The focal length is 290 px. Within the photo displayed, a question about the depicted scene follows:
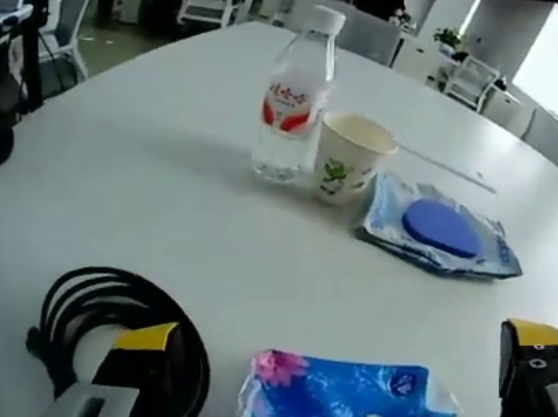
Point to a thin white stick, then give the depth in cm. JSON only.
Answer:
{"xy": [444, 166], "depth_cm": 43.4}

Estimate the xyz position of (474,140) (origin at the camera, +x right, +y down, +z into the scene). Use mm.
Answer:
(484, -173, 593)

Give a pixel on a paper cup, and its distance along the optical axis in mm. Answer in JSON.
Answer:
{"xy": [349, 155], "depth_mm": 245}

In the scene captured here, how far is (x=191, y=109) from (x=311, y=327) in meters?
0.314

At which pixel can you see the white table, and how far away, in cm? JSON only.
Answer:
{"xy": [142, 176], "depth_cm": 26.6}

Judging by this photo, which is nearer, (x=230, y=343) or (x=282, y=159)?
(x=230, y=343)

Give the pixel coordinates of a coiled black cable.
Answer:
(101, 306)

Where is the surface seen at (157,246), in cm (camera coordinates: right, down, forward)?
(-9.9, 3.0, 21.8)

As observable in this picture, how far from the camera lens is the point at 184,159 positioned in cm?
29.6

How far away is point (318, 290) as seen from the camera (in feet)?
0.732

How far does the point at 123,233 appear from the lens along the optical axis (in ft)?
0.710

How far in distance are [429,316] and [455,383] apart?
0.069 m

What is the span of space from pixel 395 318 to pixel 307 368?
9.4cm

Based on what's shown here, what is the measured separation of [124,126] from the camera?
31.1cm

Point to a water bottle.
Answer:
(297, 93)

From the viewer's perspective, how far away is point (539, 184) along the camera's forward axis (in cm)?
54.7

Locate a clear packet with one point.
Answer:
(437,227)

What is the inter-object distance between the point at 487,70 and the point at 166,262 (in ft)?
11.286

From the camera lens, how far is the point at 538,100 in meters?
2.344

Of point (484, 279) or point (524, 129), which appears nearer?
point (484, 279)

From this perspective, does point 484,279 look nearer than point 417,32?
Yes

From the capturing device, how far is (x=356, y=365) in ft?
0.567

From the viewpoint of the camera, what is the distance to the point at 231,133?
34.8 centimetres
